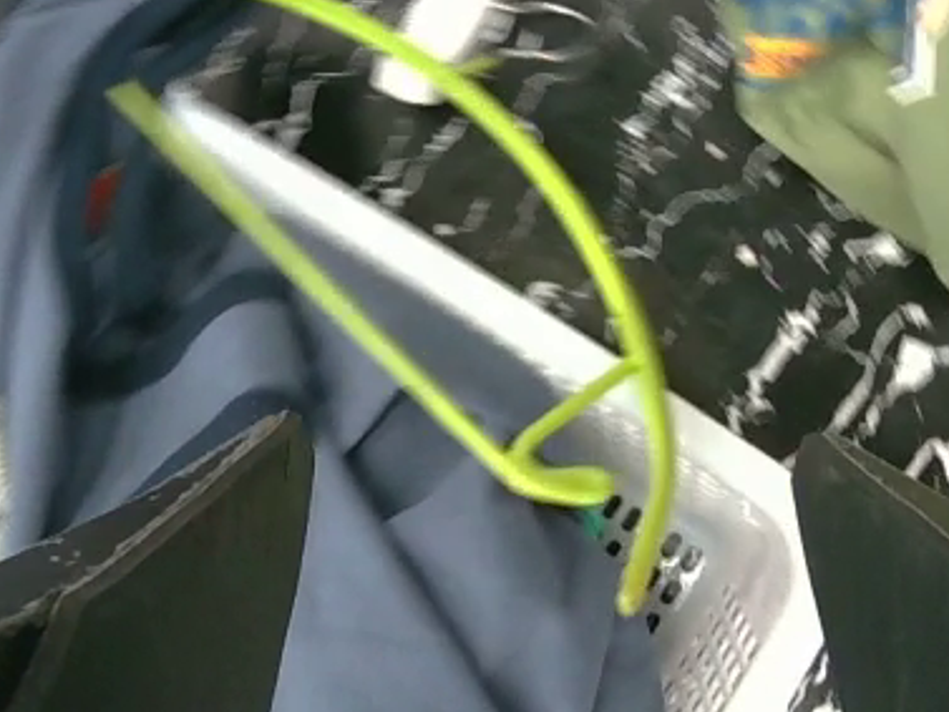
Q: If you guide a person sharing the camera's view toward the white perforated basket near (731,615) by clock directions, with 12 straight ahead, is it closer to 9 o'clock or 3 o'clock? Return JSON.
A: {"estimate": "3 o'clock"}
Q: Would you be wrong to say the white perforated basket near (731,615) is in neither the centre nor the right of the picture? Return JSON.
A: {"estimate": "yes"}
